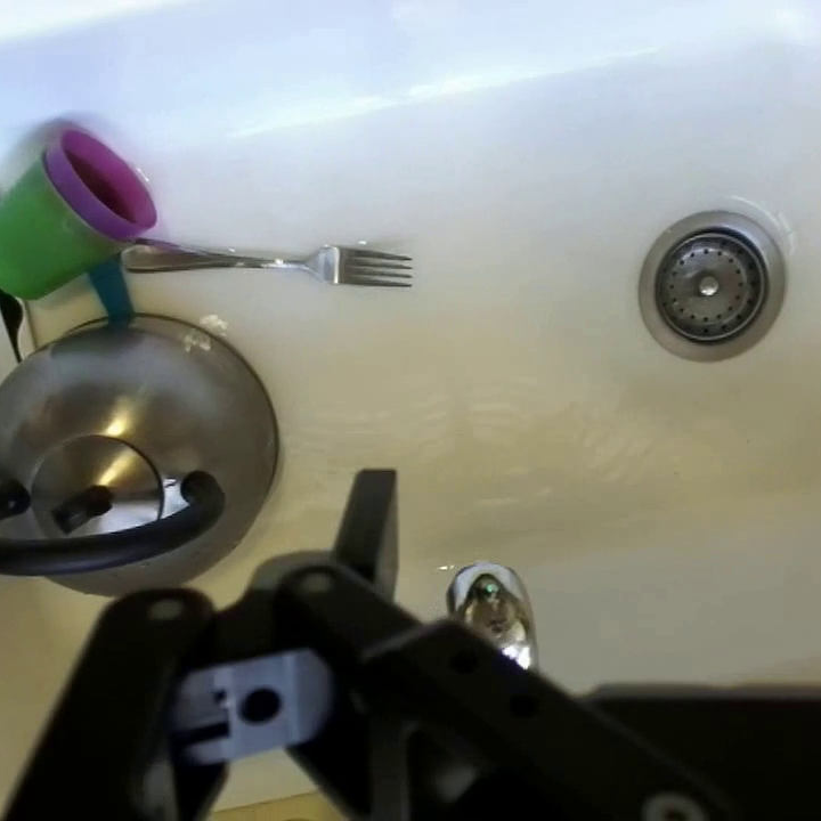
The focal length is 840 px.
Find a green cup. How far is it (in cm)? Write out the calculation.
Position in the image: (76, 206)
Opposite edges: (9, 293), (121, 160)
Apparent size = √((121 − 9)² + (293 − 160)²) = 174 px
Physical size ≈ 11.8 cm
Depth = focal length × physical size ÷ apparent size = 840 × 11.8 ÷ 174 = 57.0 cm
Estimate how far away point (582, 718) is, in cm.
8.1
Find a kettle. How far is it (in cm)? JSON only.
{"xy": [118, 474], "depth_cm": 50.3}
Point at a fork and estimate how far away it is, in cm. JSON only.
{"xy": [341, 263], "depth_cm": 60.5}
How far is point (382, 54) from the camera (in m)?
0.568
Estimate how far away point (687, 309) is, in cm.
63.7
